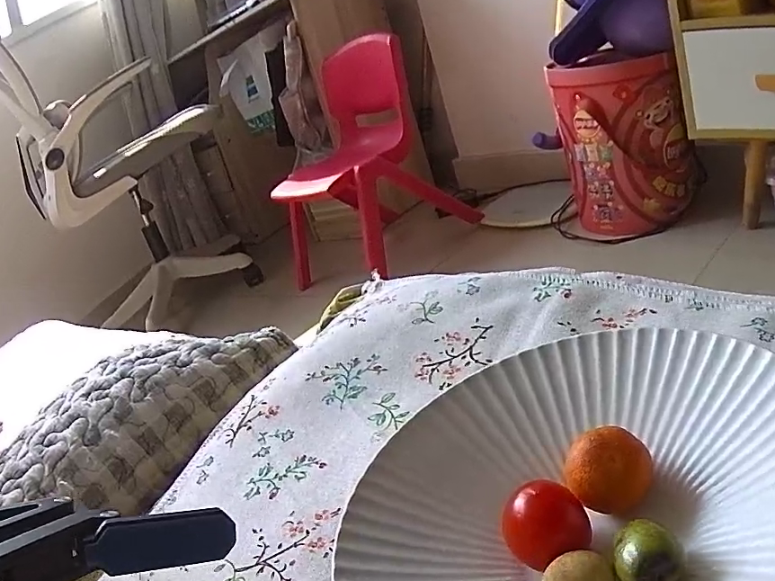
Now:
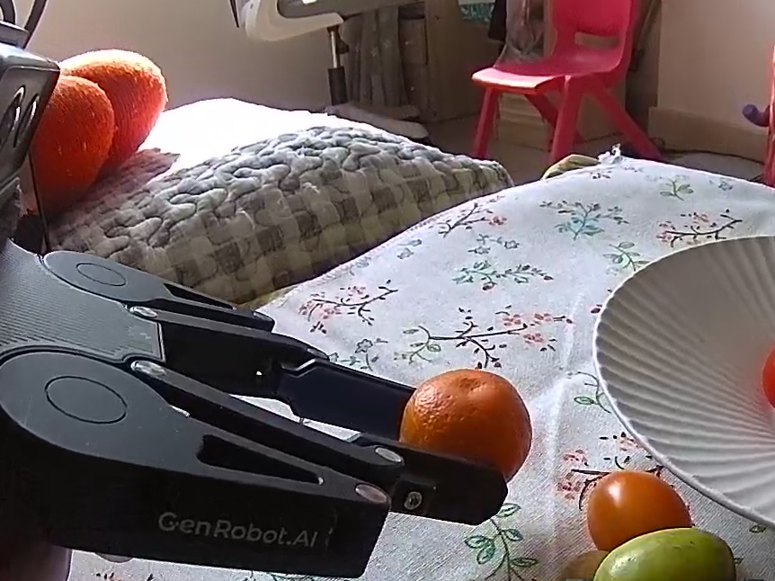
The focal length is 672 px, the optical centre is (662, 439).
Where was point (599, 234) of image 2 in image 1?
[362, 393]
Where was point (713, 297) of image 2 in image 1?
[449, 459]
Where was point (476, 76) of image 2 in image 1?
[275, 194]
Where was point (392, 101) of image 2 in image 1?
[212, 236]
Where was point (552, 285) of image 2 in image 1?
[327, 473]
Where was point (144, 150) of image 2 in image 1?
out of view
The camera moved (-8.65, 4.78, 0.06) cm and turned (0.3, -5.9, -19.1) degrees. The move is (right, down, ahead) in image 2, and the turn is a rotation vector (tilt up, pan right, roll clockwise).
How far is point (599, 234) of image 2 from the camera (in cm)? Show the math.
In image 1: (362, 393)
Lens distortion: too large to triangulate
Depth by eye ≈ 39.6 cm
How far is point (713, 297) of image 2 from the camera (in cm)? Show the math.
In image 1: (449, 459)
Lens distortion: too large to triangulate
Depth by eye ≈ 29.7 cm
